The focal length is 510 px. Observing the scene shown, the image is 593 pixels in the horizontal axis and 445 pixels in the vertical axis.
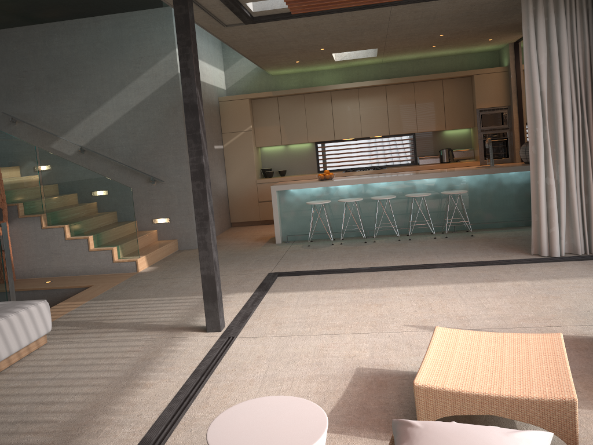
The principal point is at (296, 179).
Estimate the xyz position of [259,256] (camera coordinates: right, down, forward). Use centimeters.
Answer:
(-52, 106, 709)

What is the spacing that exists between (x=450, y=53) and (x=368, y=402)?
8040 mm

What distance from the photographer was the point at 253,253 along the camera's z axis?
732cm

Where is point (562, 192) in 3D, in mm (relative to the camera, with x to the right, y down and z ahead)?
(2898, 137, 5585)

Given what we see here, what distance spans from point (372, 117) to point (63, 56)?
5480 millimetres

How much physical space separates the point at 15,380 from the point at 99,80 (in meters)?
5.56

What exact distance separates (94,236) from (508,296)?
5.19 metres

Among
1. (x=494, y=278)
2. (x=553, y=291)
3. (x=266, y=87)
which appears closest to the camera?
(x=553, y=291)

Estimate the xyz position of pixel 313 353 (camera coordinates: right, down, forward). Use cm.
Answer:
(12, 124, 364)

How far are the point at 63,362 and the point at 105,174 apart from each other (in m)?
4.81

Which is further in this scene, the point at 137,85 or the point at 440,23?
the point at 137,85

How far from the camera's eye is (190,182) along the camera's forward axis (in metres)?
8.06

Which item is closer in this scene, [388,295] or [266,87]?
[388,295]

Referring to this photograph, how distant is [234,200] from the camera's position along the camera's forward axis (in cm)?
1007

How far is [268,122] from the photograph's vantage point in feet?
33.1

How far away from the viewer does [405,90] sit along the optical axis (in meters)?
9.68

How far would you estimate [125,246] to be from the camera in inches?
270

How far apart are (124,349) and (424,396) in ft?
8.27

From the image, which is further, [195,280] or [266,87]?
[266,87]

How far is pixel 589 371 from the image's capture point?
3.01m

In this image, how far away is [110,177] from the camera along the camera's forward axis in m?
8.23

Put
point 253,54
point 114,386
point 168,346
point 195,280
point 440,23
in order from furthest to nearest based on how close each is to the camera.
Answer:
point 253,54 > point 440,23 > point 195,280 > point 168,346 > point 114,386

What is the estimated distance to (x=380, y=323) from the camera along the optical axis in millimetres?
4111
